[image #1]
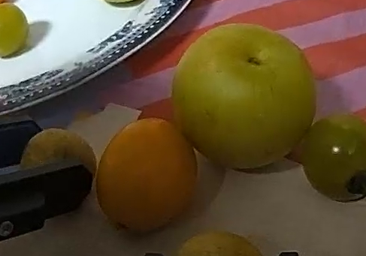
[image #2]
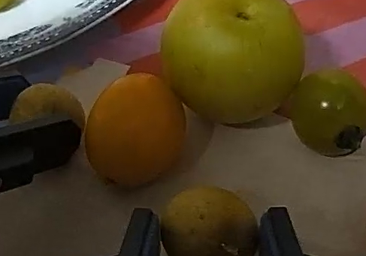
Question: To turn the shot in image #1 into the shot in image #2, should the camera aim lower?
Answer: yes

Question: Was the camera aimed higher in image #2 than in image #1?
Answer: no

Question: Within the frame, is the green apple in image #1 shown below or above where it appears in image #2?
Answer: below

